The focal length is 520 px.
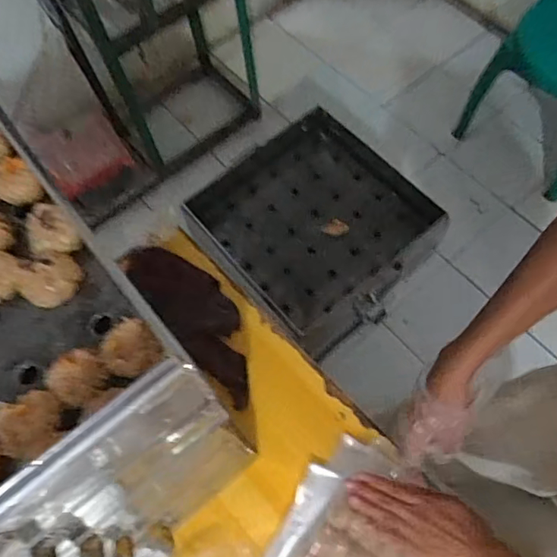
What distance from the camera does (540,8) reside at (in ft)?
5.536

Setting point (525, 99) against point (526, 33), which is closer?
point (526, 33)

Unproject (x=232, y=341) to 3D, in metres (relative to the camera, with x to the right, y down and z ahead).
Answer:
(-0.073, 0.099, 0.826)

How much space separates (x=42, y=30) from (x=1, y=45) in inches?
4.81

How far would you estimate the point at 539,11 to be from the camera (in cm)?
169.0

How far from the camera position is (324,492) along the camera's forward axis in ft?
2.363

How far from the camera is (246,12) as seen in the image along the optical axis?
2183 millimetres

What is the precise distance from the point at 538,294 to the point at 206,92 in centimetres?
161.7

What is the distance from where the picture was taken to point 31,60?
1.545 metres

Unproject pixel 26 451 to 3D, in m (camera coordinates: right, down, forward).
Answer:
(-0.166, 0.114, 0.345)

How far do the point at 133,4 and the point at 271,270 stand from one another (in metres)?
0.817

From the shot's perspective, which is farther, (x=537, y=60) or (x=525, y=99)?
(x=525, y=99)

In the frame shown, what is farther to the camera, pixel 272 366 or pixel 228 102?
pixel 228 102

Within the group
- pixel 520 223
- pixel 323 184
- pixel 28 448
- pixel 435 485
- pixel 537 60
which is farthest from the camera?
pixel 520 223

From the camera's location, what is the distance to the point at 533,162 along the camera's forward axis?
1.839 meters

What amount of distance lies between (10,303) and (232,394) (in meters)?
0.436

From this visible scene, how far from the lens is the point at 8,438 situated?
34.7 centimetres

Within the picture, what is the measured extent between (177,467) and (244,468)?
0.095 m

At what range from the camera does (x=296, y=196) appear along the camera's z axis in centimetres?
118.4

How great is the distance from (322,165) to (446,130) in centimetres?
101.3

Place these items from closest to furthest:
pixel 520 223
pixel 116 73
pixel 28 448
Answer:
pixel 28 448
pixel 116 73
pixel 520 223

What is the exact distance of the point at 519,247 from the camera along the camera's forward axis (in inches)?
69.61

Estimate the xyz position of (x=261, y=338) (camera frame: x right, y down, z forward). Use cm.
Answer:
(-2.7, 9.5, 83.3)
